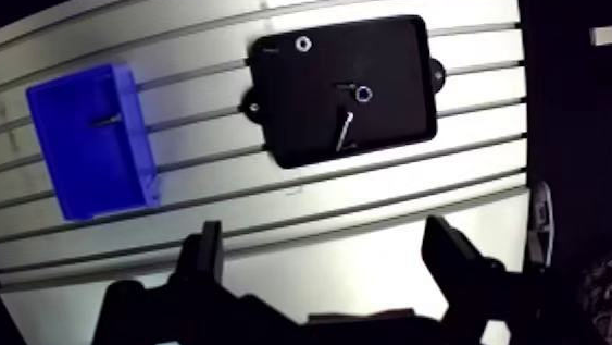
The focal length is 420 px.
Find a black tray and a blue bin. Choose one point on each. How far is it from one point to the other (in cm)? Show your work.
Black tray: pixel (397, 74), depth ≈ 45.1 cm
Blue bin: pixel (86, 173), depth ≈ 48.5 cm
Offset in the image plane ≈ 38.8 cm
Depth offset = 48.5 − 45.1 = 3.4 cm
Distance = √(offset in the image plane² + depth offset²) = √(38.8² + 3.4²) = 38.9 cm
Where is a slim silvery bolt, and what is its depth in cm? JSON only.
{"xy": [346, 128], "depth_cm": 46.2}
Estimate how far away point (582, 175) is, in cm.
149.8
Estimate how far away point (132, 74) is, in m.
0.446
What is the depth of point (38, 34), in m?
0.435
